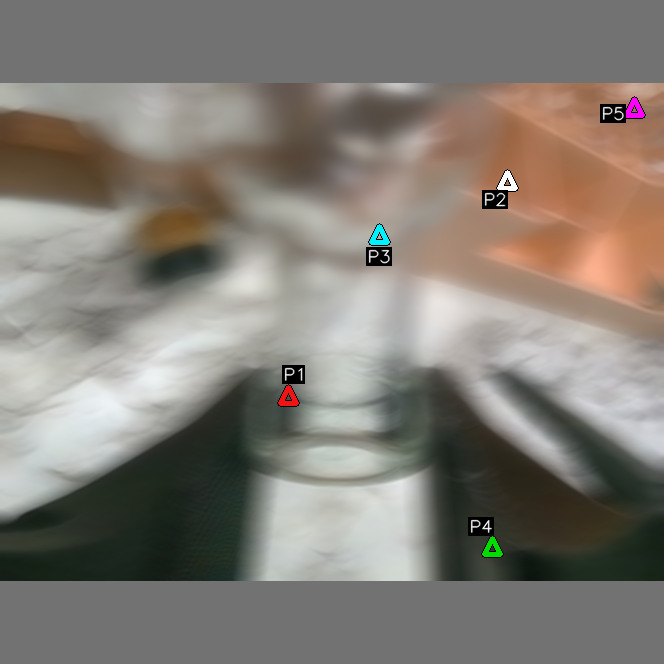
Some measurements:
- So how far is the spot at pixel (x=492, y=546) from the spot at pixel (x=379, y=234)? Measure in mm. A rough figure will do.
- about 81 mm
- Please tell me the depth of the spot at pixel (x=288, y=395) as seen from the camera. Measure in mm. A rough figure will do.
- about 129 mm
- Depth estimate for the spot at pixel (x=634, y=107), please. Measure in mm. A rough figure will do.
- about 508 mm
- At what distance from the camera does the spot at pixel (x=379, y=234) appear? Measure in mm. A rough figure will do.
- about 135 mm
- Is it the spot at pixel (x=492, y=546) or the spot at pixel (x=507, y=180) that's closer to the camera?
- the spot at pixel (x=492, y=546)
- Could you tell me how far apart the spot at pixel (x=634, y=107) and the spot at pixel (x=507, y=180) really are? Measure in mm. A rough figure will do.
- about 202 mm
